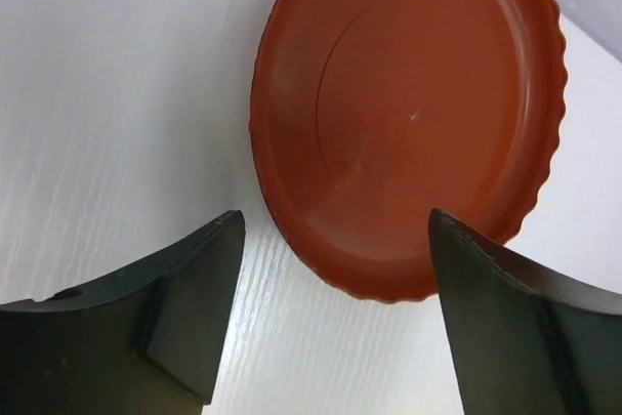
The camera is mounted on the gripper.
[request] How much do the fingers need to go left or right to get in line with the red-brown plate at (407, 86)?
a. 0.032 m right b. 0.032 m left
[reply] a
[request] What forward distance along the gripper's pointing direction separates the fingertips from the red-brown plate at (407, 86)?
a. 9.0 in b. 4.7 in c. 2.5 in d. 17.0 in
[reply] c
